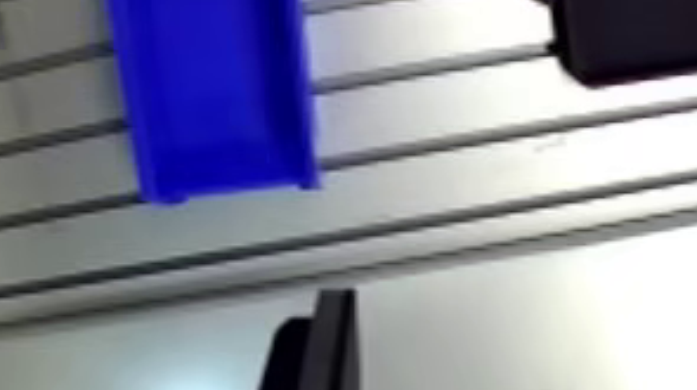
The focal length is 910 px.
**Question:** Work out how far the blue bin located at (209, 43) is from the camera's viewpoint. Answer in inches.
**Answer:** 21.7in

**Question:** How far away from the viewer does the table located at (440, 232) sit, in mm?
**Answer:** 595mm

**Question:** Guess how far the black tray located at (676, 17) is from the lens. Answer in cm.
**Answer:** 53.6cm

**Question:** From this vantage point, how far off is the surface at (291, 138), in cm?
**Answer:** 56.7cm

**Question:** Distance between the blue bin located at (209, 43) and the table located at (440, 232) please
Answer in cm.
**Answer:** 19.3cm

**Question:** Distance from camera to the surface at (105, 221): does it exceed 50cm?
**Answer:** yes

